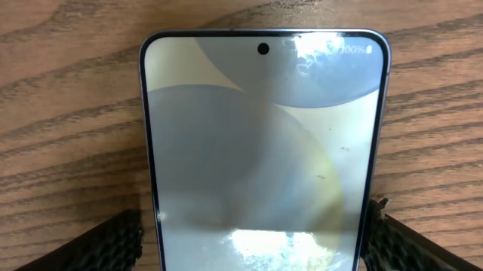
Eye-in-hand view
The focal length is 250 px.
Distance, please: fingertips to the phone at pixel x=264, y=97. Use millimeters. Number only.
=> 50
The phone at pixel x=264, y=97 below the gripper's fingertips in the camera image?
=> no
